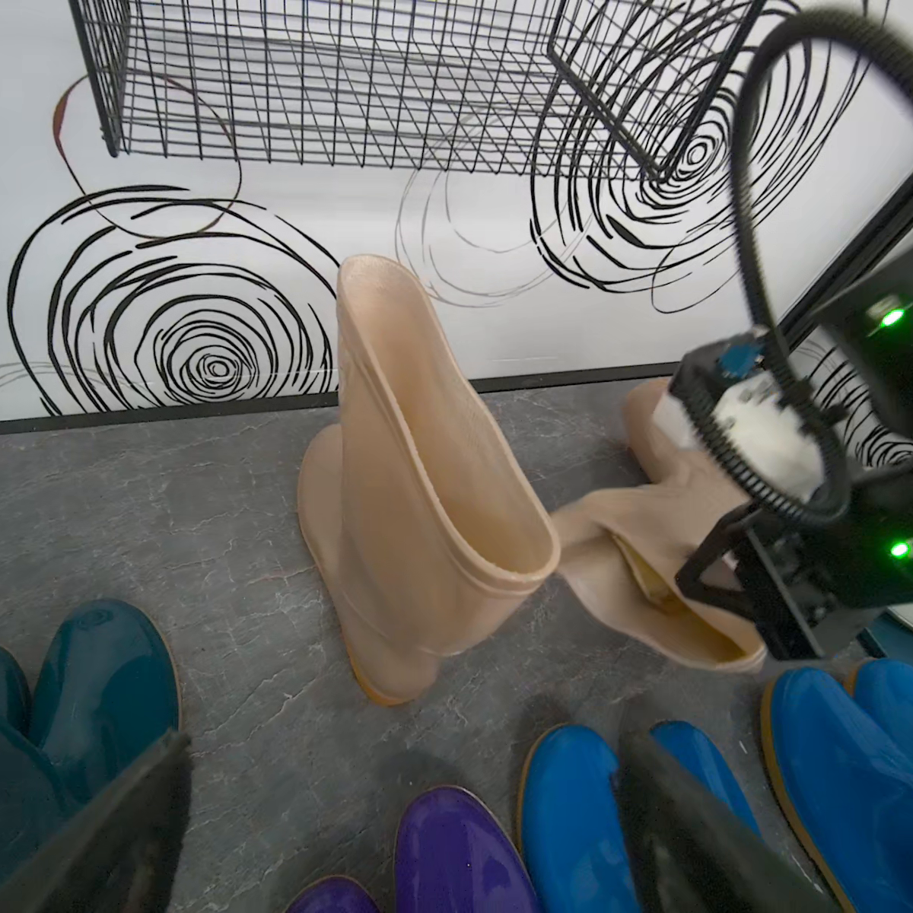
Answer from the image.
(1) Looking at the gripper, is the tan boot near [459, 540] off to its left or its right?
Solution: Right!
(2) How far ahead of your fingertips is the tan boot near [459, 540], counting only the way the gripper faces?
Solution: 9.3 cm in the pointing direction.
